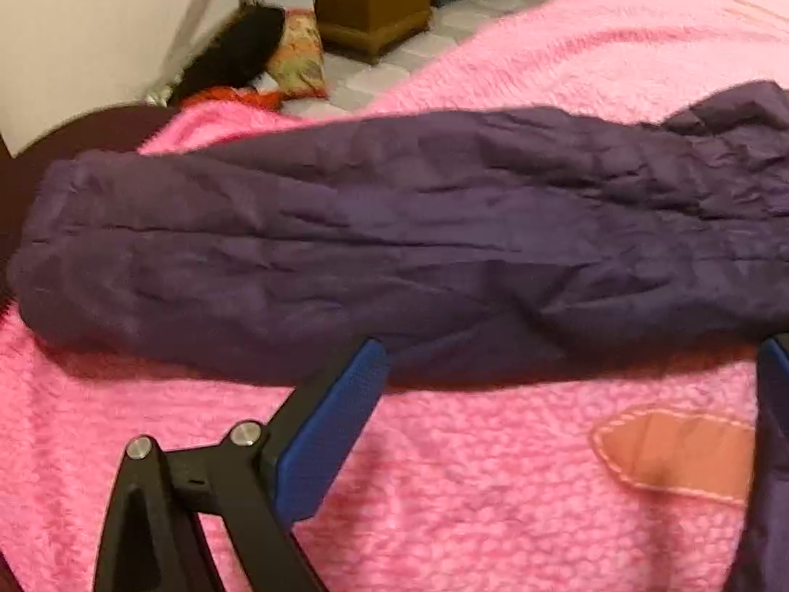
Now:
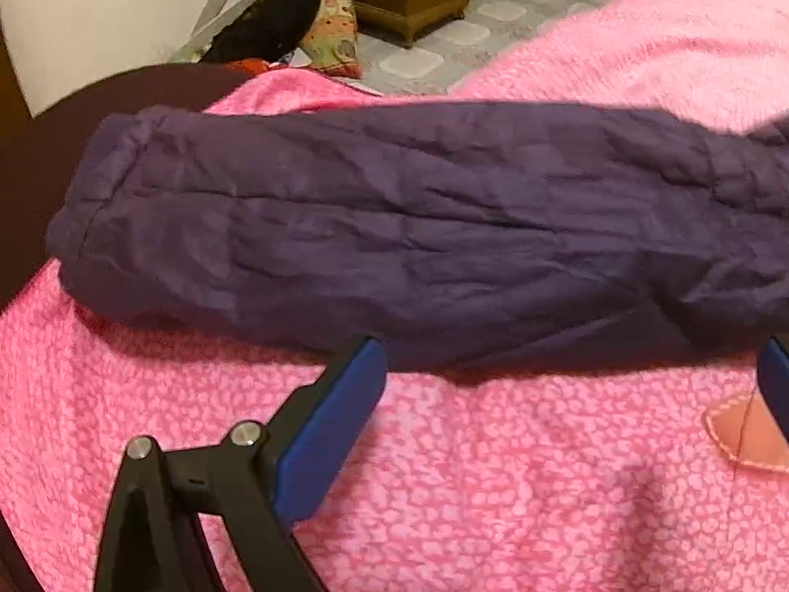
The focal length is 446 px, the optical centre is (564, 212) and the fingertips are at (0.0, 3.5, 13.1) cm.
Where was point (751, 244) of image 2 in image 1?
[640, 245]
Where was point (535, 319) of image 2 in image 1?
[388, 336]
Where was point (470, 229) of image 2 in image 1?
[321, 248]
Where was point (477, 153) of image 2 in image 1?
[352, 172]
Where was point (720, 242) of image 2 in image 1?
[595, 247]
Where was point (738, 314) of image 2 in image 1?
[616, 324]
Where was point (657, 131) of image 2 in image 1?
[535, 131]
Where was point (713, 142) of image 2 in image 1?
[605, 136]
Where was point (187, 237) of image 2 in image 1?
[103, 270]
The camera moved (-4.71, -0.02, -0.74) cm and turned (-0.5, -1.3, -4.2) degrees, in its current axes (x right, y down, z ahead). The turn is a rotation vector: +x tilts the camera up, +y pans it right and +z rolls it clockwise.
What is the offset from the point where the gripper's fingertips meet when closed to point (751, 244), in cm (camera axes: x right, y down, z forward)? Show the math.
In image 1: (640, 245)
Lens distortion: too large to triangulate
Depth ≈ 17.1 cm
Right of the camera ≈ 7.7 cm
Down from the camera ≈ 1.3 cm
From the fingertips = (right, down, depth) - fingertips = (7.7, 1.3, 17.1) - (0.0, 3.5, 13.1) = (7.7, -2.2, 4.0) cm
Would the fingertips close on that exact spot? no
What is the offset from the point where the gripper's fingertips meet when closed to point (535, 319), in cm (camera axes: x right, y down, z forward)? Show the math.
In image 1: (388, 336)
Lens distortion: too large to triangulate
Depth ≈ 13.6 cm
Right of the camera = (x - centre x) × depth / focal length = (535 - 564) × 13.6 / 446 = -0.9 cm
Down from the camera = (y - centre y) × depth / focal length = (319 - 212) × 13.6 / 446 = 3.3 cm
From the fingertips = (right, down, depth) - fingertips = (-0.9, 3.3, 13.6) - (0.0, 3.5, 13.1) = (-0.9, -0.2, 0.5) cm
Would the fingertips close on that exact spot? maybe
